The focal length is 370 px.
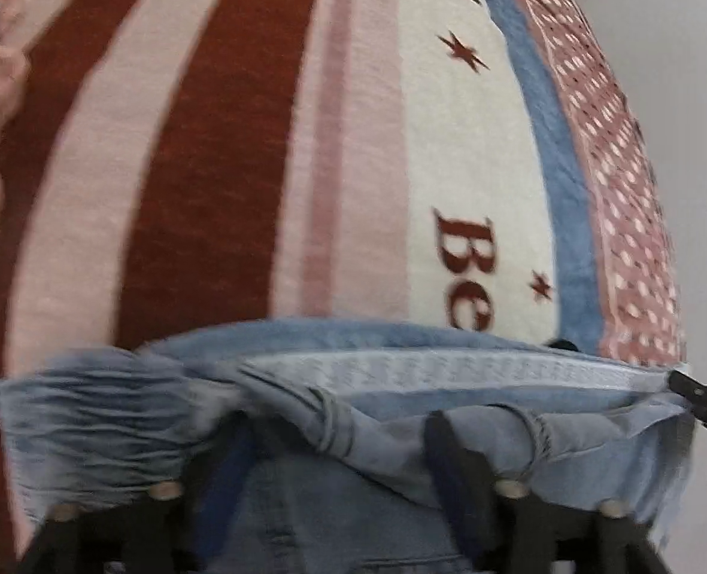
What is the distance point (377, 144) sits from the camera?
21.7cm

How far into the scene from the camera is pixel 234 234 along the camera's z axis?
0.172 meters

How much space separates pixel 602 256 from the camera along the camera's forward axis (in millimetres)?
306

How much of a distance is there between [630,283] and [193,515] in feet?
1.435

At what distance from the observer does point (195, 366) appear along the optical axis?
0.134m

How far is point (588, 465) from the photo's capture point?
0.194 m

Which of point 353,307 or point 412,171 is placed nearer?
point 353,307

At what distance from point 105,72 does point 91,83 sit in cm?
1.1

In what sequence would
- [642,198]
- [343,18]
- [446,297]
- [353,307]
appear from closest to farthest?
[353,307] < [446,297] < [343,18] < [642,198]

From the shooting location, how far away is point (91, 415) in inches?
4.38

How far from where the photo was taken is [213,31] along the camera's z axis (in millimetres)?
191

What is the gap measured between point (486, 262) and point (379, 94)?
13.4cm

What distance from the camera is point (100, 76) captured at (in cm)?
15.7

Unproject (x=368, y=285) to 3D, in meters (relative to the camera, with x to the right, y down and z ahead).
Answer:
(0.008, -0.001, 0.194)

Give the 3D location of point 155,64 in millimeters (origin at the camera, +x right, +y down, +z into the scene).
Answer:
(-118, -142, 172)

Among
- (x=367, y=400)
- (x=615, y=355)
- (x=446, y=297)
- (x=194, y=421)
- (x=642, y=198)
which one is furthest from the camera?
(x=642, y=198)

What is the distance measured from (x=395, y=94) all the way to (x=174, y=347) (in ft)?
0.703

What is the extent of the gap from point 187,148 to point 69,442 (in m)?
0.153

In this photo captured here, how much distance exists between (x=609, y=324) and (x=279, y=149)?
0.320 meters

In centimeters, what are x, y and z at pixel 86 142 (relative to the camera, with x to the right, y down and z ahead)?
(-14.2, -8.4, 14.9)

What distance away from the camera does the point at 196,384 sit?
0.125m

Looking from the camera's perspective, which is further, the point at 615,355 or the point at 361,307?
the point at 615,355

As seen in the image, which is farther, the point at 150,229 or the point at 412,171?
the point at 412,171
